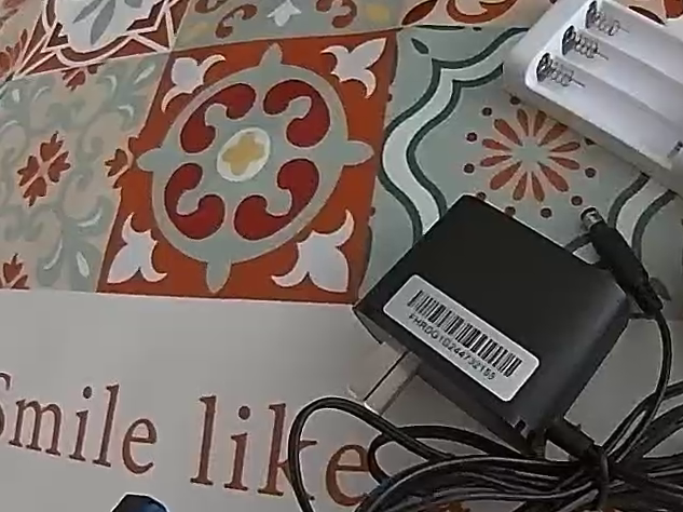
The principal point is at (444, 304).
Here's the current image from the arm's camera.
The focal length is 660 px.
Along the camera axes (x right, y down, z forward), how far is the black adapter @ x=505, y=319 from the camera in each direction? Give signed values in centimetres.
[1.4, 0.1, 14.9]
